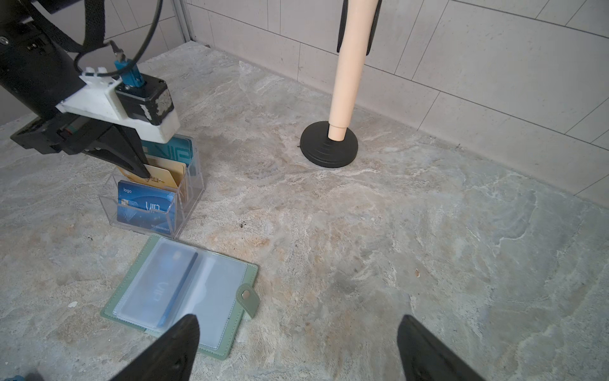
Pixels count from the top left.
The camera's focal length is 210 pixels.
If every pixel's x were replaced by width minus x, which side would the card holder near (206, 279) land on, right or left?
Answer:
right
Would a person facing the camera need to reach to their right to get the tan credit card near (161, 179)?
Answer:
yes
